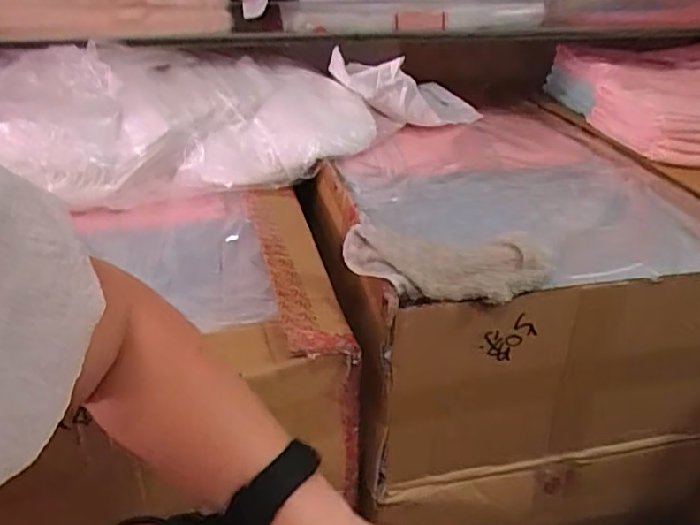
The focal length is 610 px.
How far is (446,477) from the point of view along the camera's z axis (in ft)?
1.881

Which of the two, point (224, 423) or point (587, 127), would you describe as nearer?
point (224, 423)

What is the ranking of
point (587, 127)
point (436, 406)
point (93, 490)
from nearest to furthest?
point (93, 490)
point (436, 406)
point (587, 127)

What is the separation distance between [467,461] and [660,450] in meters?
0.210

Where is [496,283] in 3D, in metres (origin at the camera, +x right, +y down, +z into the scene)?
(0.115, 0.016, 0.480)

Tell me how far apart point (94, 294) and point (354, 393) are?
0.900 ft

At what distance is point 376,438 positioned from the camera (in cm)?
54.3

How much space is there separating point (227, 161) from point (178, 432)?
465 millimetres

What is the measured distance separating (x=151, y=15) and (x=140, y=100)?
111 mm

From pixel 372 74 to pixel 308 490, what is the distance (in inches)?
21.37

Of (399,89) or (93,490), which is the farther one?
(399,89)

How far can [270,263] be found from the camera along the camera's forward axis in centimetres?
60.9

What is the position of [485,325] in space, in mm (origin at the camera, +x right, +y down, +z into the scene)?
(111, 52, 501)

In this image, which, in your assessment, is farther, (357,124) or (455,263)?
(357,124)

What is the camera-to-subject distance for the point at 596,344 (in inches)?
21.13

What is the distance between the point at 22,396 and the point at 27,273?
0.160 feet

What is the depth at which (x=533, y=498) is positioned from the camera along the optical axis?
604 mm

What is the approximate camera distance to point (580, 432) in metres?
0.586

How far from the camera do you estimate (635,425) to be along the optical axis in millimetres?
597

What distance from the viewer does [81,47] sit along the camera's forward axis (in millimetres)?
732

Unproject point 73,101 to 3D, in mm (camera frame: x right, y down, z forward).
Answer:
(-323, -189, 725)

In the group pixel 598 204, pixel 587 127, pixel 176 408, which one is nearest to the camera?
pixel 176 408

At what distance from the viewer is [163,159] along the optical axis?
0.759 m
